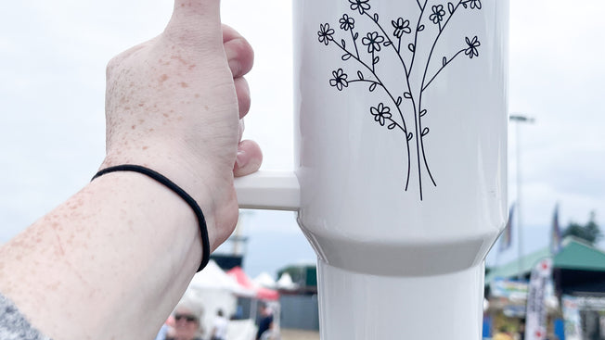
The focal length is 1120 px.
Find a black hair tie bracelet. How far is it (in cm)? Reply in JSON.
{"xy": [178, 193], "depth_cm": 43.7}
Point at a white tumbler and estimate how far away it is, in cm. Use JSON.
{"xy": [397, 125], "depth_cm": 46.1}
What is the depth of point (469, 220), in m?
0.470
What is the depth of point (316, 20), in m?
0.484
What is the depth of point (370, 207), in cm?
46.3
